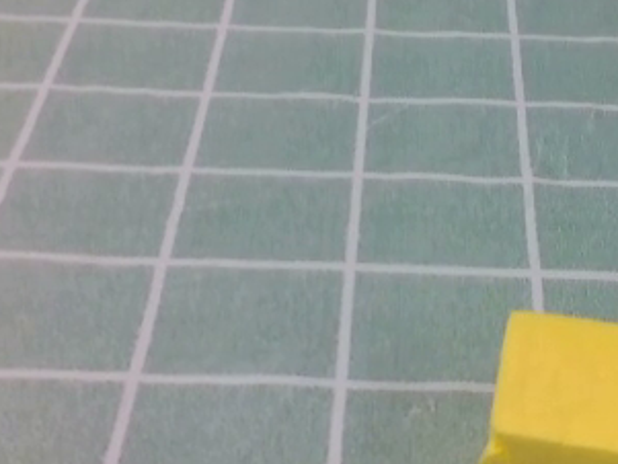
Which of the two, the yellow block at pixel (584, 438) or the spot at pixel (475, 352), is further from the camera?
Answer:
the spot at pixel (475, 352)
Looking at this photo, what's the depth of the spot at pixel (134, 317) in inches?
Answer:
12 inches
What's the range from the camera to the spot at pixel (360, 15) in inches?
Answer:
17 inches
